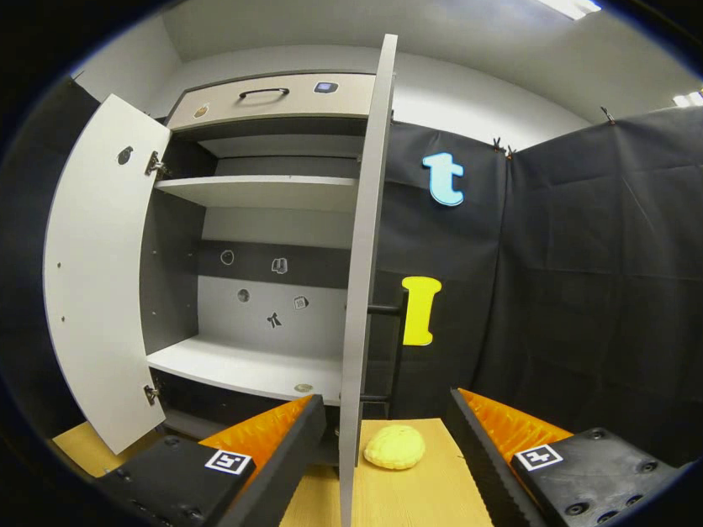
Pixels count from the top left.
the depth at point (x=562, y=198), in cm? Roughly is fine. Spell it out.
Eighty centimetres

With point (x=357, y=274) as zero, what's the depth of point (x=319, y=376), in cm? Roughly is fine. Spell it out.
Thirty-eight centimetres

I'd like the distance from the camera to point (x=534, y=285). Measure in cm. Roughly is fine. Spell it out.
Eighty-eight centimetres

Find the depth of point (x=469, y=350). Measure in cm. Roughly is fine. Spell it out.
One hundred eight centimetres

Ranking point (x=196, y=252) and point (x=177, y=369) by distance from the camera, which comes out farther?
Point (x=196, y=252)

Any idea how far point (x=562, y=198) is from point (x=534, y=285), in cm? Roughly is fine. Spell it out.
Forty-two centimetres

